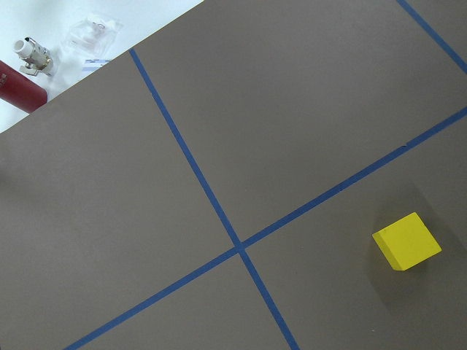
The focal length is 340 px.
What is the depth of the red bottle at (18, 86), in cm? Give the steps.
Physical size ≈ 6.0 cm
Opposite edges: (9, 102), (25, 77)
Size in the image = √((25 - 9)² + (102 - 77)²) = 30 px
Distance from the camera = focal length × physical size / size in the image = 340 × 6.0 / 30 = 68.0 cm
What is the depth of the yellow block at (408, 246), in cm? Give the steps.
Physical size ≈ 5.1 cm
Opposite edges: (395, 221), (417, 262)
Size in the image = √((417 - 395)² + (262 - 221)²) = 47 px
Distance from the camera = focal length × physical size / size in the image = 340 × 5.1 / 47 = 36.9 cm
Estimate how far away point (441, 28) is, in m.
0.49
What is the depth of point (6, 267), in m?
0.55
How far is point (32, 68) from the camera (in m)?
0.72
